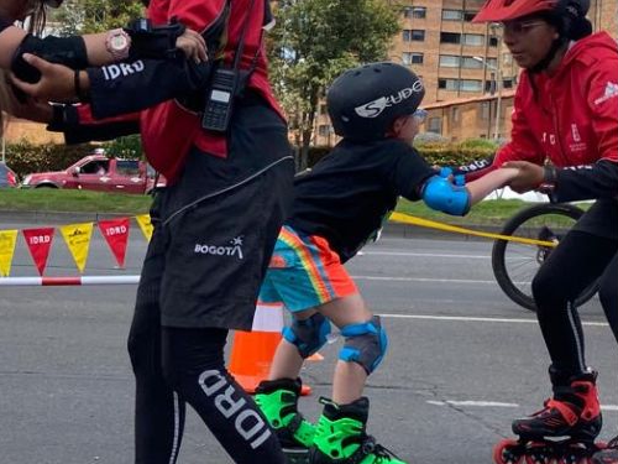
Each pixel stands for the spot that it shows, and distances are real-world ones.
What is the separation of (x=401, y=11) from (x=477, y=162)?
3336cm

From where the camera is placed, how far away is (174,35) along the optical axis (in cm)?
280

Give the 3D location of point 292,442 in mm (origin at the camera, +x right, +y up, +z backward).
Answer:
(-64, -785, -4481)

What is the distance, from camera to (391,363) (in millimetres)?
7109

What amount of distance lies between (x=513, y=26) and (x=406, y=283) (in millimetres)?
7127

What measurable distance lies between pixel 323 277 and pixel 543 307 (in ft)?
2.99

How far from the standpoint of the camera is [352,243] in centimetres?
454

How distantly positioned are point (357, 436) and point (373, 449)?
0.23 feet

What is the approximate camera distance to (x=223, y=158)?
10.1 feet

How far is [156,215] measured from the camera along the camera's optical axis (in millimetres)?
3305

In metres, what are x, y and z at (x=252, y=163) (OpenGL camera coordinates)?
(-0.15, 0.18, -3.10)

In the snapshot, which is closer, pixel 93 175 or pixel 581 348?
pixel 581 348

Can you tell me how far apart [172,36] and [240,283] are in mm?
670

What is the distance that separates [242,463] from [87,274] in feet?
27.1

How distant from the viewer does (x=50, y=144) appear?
140 ft

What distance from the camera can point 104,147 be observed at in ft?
122

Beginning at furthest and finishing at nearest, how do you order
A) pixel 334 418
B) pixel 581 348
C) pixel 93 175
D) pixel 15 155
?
pixel 15 155, pixel 93 175, pixel 581 348, pixel 334 418

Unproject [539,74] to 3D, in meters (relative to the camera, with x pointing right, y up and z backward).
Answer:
(0.84, 0.58, -4.48)

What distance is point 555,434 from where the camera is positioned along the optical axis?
474 cm

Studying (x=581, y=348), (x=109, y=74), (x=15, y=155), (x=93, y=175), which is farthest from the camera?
(x=15, y=155)

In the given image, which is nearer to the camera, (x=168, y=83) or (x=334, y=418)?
(x=168, y=83)

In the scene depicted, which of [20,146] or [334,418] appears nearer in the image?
[334,418]

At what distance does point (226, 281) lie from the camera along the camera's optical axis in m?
3.04
